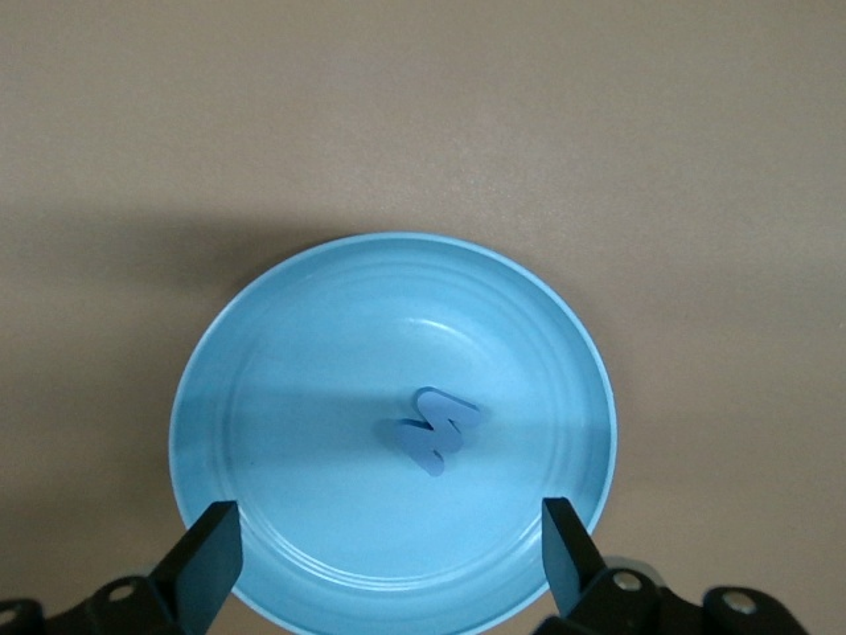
In the eye-in-hand camera, the up/down gap between the gripper's aim and the blue plate at pixel <372, 330> is 0.05 meters up.
In the gripper's forward direction, the gap from the tips to the blue plate at pixel <372, 330> measures 0.08 meters.
